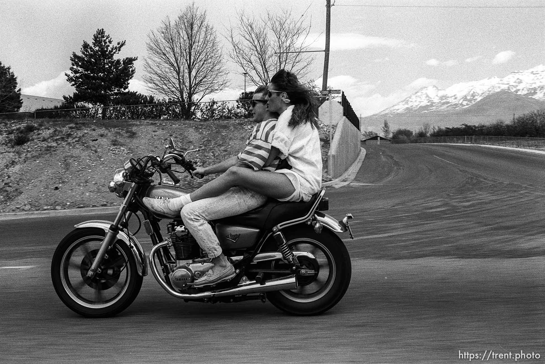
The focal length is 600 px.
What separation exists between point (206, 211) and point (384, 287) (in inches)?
87.7

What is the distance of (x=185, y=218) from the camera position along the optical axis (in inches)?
182

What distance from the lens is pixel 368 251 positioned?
8.16 meters

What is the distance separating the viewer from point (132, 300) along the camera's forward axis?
4.94 m

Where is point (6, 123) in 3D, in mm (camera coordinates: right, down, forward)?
(-12925, -2859, 29000)

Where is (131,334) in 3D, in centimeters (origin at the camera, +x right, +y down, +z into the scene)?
(-105, 113, 445)

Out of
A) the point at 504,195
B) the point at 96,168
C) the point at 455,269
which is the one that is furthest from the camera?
the point at 96,168

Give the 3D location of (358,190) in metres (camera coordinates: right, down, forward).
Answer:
(2.59, 0.25, 18.03)

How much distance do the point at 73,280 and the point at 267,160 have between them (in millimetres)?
1938

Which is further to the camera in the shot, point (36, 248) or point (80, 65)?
point (80, 65)

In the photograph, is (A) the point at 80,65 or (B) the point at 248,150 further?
(A) the point at 80,65

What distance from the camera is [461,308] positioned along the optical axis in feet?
16.5

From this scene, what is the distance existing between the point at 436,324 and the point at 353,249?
12.6ft

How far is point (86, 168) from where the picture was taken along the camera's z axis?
21922 millimetres

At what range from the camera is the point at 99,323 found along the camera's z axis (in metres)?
4.79

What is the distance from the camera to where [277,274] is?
4.86m

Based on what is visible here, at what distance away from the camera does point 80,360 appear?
12.6 feet

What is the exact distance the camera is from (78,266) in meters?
5.00

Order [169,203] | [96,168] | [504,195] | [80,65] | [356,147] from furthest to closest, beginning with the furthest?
[80,65]
[356,147]
[96,168]
[504,195]
[169,203]

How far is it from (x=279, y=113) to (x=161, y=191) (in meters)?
1.16

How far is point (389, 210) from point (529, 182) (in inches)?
340

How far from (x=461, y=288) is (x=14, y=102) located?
56.5m

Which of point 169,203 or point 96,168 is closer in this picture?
point 169,203
